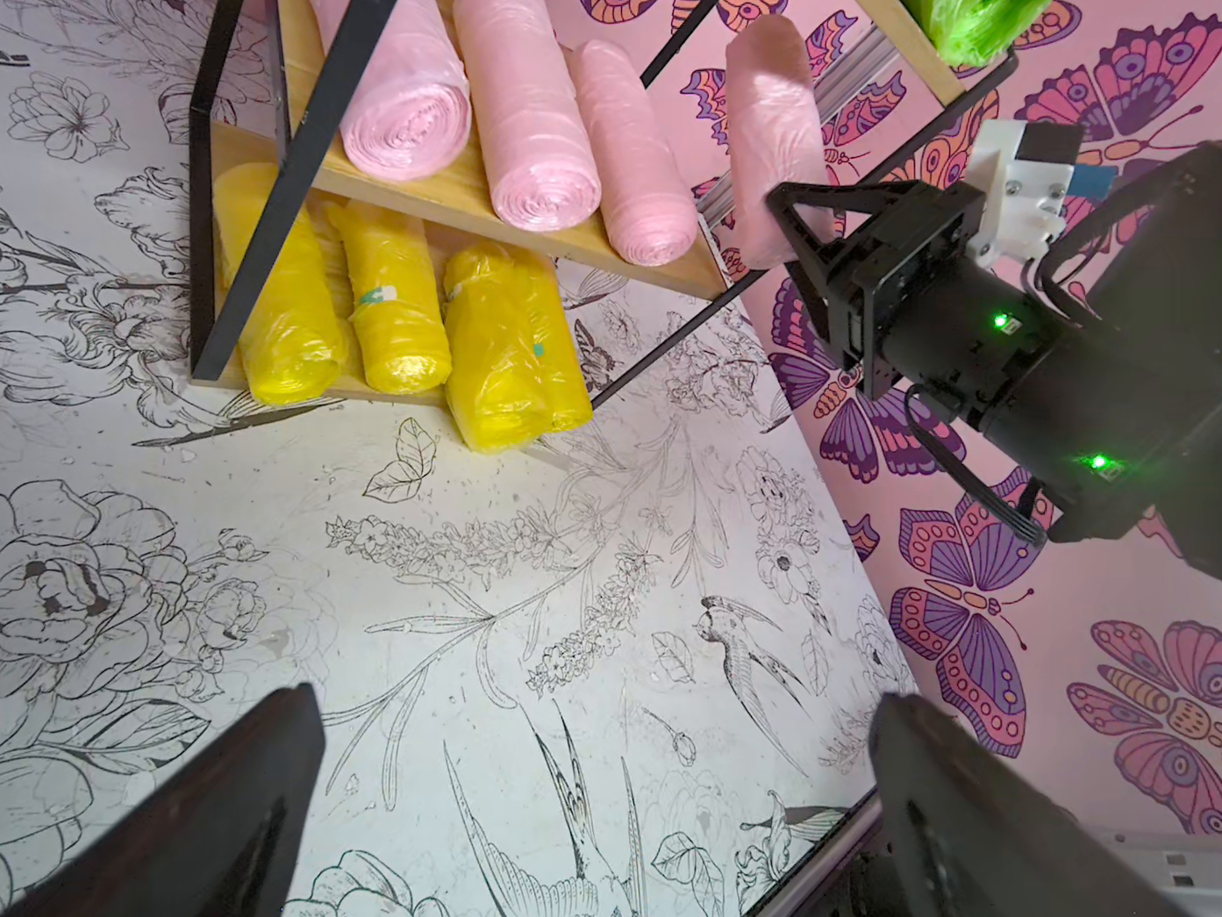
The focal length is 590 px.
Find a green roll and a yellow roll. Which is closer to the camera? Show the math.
Green roll: at (976, 8), depth ≈ 28.0 cm
Yellow roll: at (497, 398), depth ≈ 39.7 cm
Comparison: 28.0 < 39.7
Answer: green roll
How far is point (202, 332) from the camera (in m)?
0.339
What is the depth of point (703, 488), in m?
0.597
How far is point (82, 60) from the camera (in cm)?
38.7
